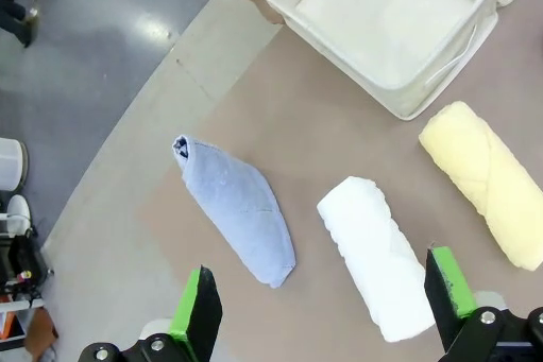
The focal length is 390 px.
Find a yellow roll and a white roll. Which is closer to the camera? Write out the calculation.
Yellow roll: pixel (525, 222), depth: about 37.5 cm
White roll: pixel (388, 274), depth: about 43.9 cm
Comparison: 37.5 < 43.9
Closer: yellow roll
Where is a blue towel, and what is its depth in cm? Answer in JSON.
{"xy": [227, 187], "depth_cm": 48.1}
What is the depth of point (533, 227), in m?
0.369
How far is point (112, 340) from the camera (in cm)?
189.6
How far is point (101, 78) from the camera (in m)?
2.163
